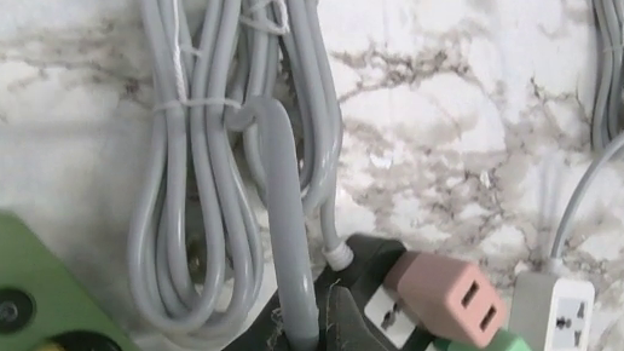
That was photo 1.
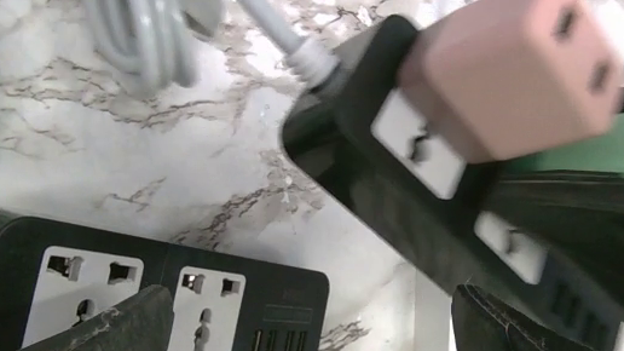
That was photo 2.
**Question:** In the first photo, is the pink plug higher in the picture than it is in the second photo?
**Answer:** No.

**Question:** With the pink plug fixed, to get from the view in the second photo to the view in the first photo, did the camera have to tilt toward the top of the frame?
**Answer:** Yes.

